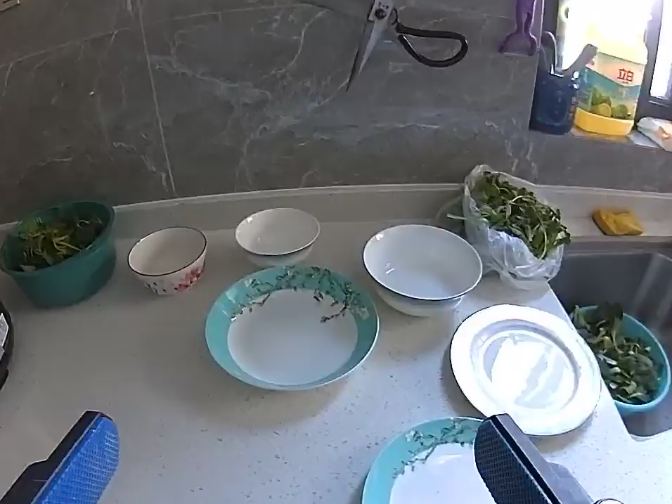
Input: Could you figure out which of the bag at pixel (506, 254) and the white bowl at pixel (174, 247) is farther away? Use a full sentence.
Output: Of the bag at pixel (506, 254) and the white bowl at pixel (174, 247), the one farther from the camera is the white bowl.
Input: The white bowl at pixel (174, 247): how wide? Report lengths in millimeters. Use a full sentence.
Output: Side to side, the width of the white bowl at pixel (174, 247) is about 123 millimeters.
